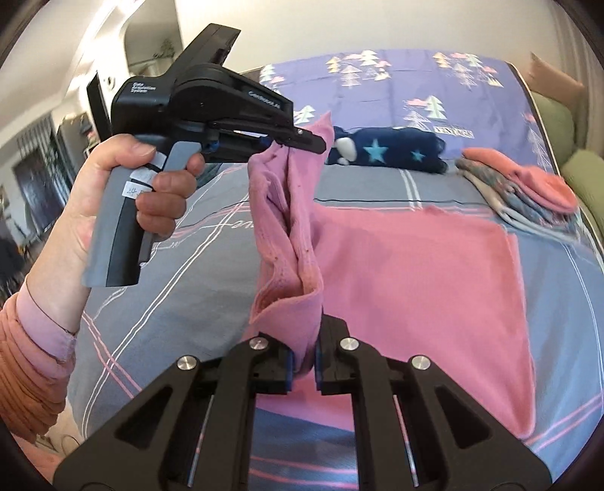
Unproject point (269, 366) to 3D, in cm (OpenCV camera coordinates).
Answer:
(-1.2, 4.5, 7.2)

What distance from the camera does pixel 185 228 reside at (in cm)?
53.5

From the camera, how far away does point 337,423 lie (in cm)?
11.9

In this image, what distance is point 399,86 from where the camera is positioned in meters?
0.800

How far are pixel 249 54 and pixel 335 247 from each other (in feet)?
5.116

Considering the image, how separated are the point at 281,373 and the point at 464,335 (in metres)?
0.168

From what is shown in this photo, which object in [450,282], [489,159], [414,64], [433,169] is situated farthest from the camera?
[414,64]

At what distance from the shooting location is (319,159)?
20.6 centimetres

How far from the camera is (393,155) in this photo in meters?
0.452

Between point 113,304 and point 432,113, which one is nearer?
point 113,304

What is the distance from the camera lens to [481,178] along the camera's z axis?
323 millimetres

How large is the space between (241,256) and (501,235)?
0.344 meters

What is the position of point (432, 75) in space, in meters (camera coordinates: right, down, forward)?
(0.606, -0.764, 0.753)

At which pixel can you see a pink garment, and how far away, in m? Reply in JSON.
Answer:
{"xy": [415, 272], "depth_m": 0.216}

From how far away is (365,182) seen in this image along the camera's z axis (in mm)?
400

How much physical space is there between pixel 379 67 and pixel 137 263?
1.242m

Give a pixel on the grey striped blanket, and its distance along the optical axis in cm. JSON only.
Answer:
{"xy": [211, 310], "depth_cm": 22.6}

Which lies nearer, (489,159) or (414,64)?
(489,159)

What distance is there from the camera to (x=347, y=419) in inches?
4.72
